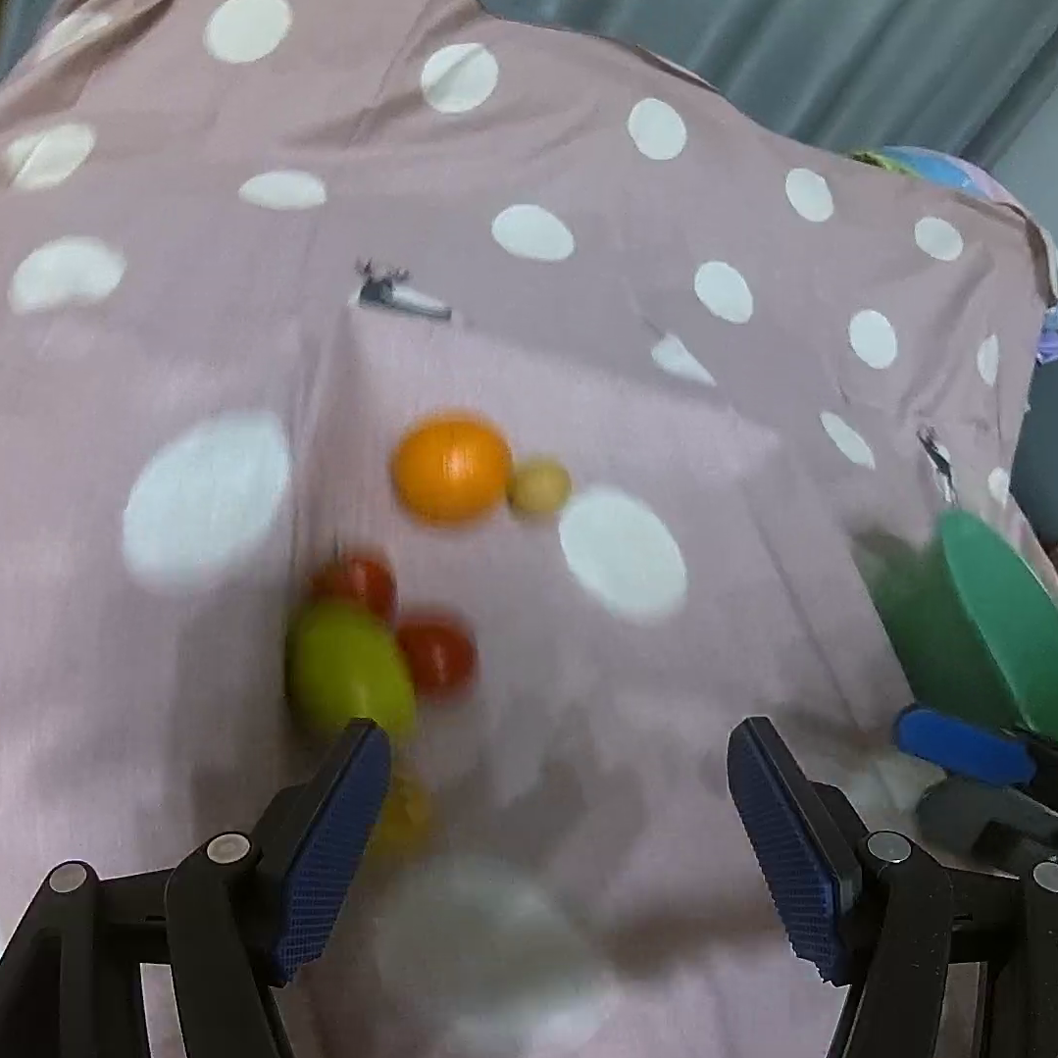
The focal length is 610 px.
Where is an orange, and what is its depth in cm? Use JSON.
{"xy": [452, 462], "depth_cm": 21.7}
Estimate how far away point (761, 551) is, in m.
0.317
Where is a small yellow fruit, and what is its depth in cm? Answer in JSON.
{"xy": [539, 484], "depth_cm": 25.8}
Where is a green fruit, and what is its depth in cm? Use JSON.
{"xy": [343, 657], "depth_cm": 15.7}
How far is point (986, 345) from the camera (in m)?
0.586
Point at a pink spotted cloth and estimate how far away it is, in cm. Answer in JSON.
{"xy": [92, 395], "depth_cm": 18.8}
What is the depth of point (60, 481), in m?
0.165
